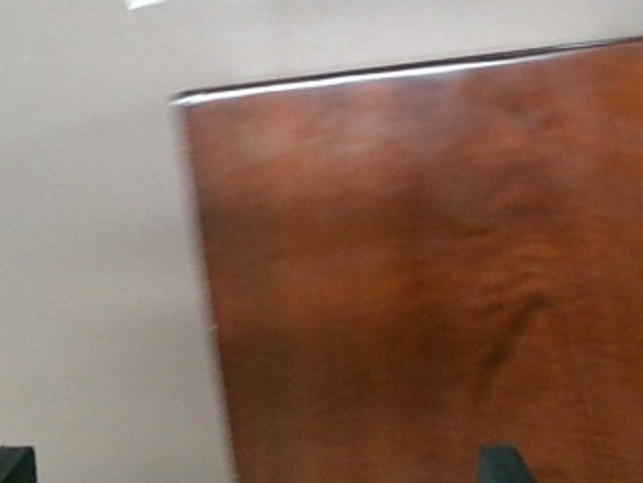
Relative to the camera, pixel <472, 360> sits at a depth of 0.37 metres.
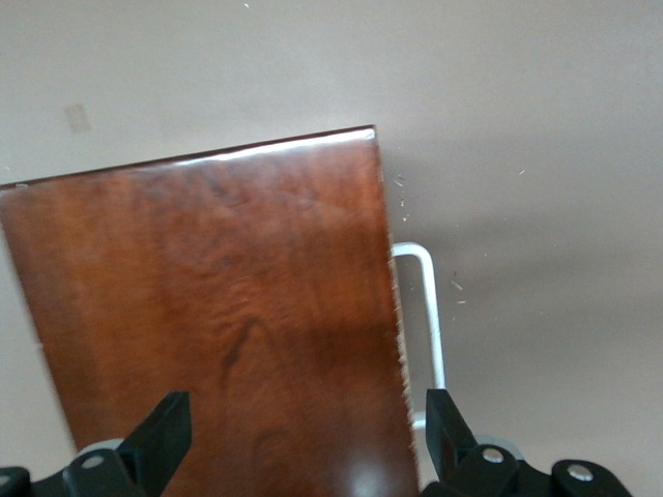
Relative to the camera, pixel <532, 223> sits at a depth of 0.47 metres.
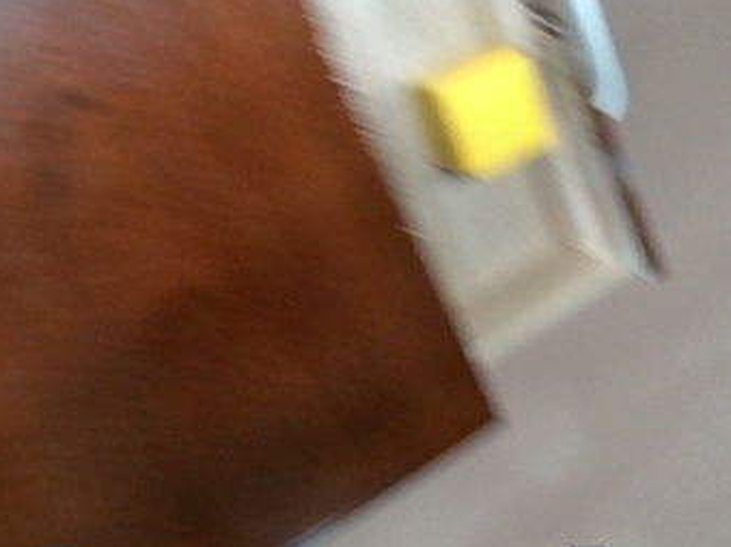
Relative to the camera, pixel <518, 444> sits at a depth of 0.68 metres.
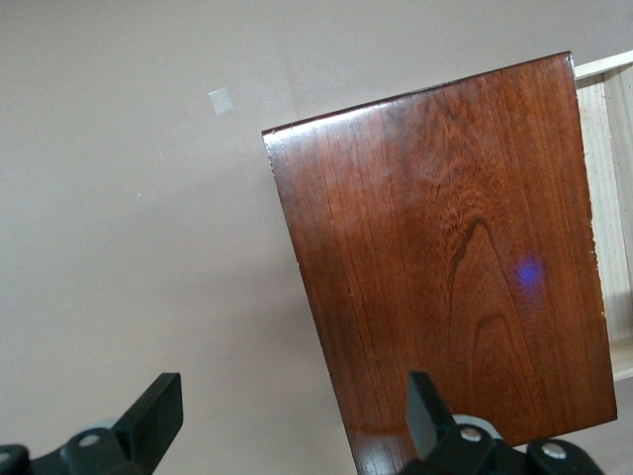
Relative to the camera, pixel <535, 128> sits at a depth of 0.31 metres.
